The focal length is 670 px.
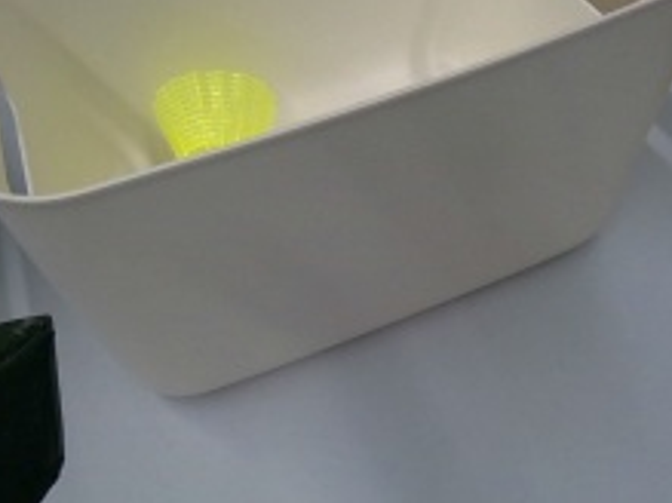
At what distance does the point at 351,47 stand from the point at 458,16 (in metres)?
0.06

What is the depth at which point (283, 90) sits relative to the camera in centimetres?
39.3

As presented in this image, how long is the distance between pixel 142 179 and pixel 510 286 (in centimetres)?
20.3

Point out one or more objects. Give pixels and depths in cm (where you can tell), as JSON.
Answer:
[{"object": "yellow mesh cone", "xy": [213, 108]}, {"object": "bin", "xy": [326, 243], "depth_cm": 23.2}]

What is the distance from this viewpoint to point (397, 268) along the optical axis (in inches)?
10.39

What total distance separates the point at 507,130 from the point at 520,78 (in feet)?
0.07

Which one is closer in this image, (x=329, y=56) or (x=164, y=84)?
(x=164, y=84)

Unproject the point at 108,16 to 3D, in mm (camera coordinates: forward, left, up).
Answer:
(327, 111, 114)

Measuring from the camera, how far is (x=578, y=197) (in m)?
0.28

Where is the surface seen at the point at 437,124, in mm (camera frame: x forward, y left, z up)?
(204, -30, 38)

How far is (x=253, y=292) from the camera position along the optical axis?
238 millimetres

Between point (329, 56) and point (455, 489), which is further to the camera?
point (329, 56)

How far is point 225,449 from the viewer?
11.07 inches

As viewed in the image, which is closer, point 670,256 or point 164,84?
point 670,256

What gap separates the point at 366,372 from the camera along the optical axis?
0.30 m

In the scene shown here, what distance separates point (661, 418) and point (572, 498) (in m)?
0.05

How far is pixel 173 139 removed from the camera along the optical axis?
350mm

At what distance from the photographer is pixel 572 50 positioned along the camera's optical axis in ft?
0.67
